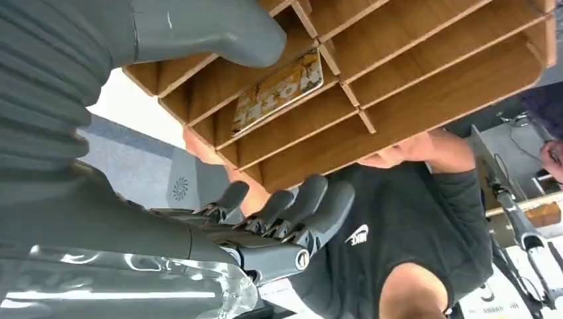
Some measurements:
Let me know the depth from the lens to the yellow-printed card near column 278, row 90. 143 mm
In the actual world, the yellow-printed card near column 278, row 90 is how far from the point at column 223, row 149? 80 mm
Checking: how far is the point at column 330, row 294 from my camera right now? 646 mm
